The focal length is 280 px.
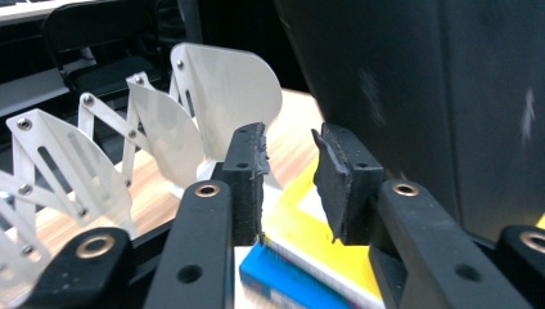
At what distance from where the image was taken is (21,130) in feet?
0.62

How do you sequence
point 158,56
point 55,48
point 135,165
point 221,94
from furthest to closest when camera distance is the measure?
point 158,56 → point 55,48 → point 135,165 → point 221,94

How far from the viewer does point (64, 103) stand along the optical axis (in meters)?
1.80

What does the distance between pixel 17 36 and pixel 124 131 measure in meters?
1.72

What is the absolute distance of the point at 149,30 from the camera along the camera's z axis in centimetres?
133.0

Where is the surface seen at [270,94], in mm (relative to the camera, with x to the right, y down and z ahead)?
(-2, -62, 290)

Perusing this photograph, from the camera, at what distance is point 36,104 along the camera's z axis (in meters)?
1.68

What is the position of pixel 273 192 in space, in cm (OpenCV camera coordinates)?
(0.1, 4.9, 36.2)

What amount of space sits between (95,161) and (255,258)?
0.535 feet

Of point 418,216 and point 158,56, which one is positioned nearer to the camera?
point 418,216

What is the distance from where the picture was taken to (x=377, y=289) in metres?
0.20

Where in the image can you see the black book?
(418,97)

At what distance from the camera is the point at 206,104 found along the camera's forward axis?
36.5cm

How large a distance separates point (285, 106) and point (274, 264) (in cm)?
36.4

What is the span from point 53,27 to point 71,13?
86mm

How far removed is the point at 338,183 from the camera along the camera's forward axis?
0.09 metres

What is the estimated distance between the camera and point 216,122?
37.3 centimetres

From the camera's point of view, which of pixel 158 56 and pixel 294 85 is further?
pixel 158 56
